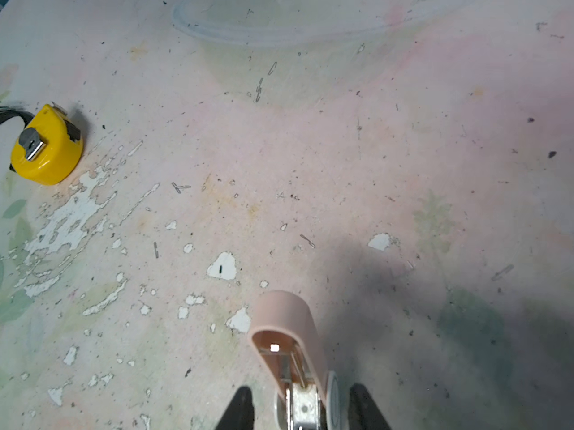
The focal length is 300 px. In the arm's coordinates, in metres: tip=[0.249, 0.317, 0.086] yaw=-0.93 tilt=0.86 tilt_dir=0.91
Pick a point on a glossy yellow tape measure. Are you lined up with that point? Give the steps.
Glossy yellow tape measure: pixel (48, 147)
Spot straight below the gripper: (323, 385)
Error right in the picture ≈ -0.227 m
Error up in the picture ≈ 0.164 m
Picture right, in the arm's axes = (cos(yaw), sin(yaw)) = (cos(-0.93), sin(-0.93)) = (0.598, -0.802)
Picture up, in the arm's axes = (-sin(yaw), cos(yaw)) = (0.802, 0.598)
Move = error right × picture right + error up × picture up = -0.227 × (0.598, -0.802) + 0.164 × (0.802, 0.598) = (-0.004, 0.280) m
Target = tip + move = (0.249, 0.317) + (-0.004, 0.280) = (0.245, 0.597) m
Distance to move = √((-0.004)² + 0.280²) = 0.280 m
Lined up (within 0.02 m)? 0.280 ≥ 0.02, so no
